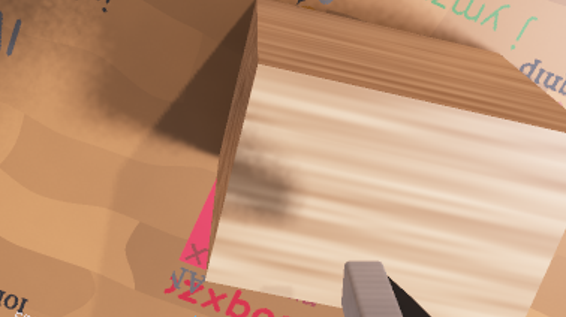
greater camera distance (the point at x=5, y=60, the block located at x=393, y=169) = point at x=5, y=60
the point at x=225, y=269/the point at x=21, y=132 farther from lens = point at x=21, y=132
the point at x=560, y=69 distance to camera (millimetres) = 204
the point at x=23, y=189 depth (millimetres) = 213
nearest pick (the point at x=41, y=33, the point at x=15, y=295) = point at x=41, y=33
